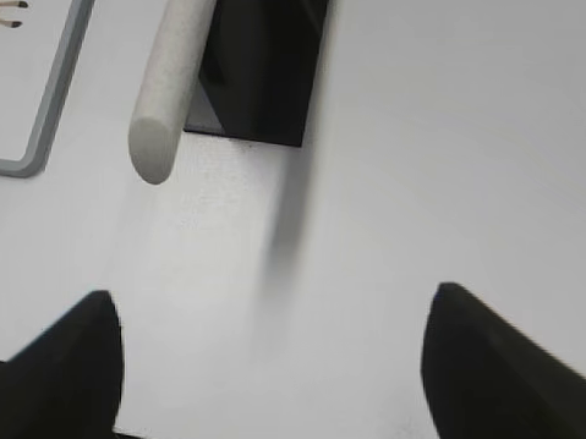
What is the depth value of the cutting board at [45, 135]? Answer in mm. 389
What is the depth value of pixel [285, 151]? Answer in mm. 379
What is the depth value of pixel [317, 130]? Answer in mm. 380
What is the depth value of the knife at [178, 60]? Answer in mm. 234
